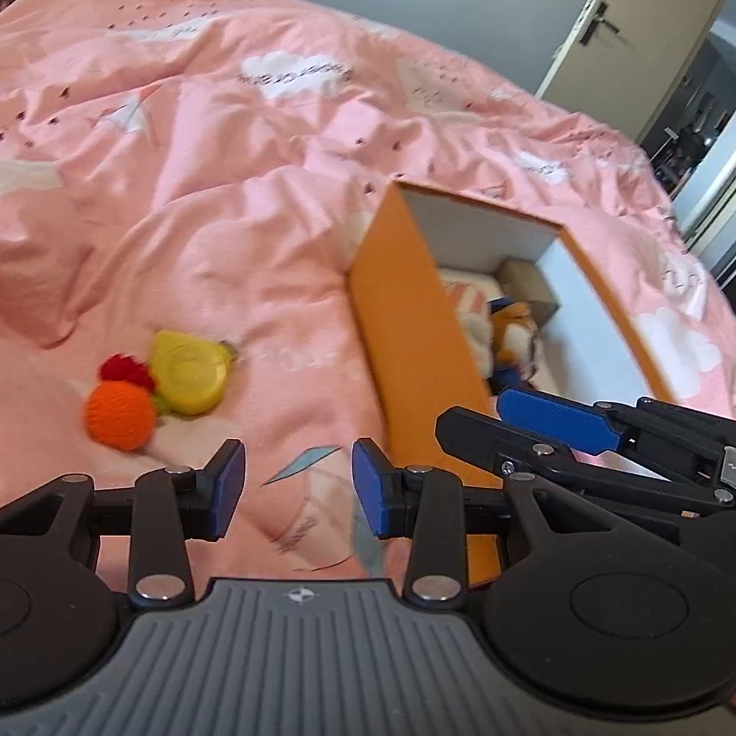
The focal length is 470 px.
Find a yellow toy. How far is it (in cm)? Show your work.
Position in the image: (191, 368)
Opposite edges: (177, 412), (196, 337)
Size in the image = √((196 − 177)² + (412 − 337)²) = 77 px
Physical size ≈ 5.2 cm
Distance from the camera = focal length × physical size / size in the image = 470 × 5.2 / 77 = 31.7 cm
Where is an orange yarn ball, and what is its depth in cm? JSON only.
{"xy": [121, 416], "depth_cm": 25.0}
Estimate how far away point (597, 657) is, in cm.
4.0
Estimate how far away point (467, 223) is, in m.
0.41
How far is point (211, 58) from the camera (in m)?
0.59
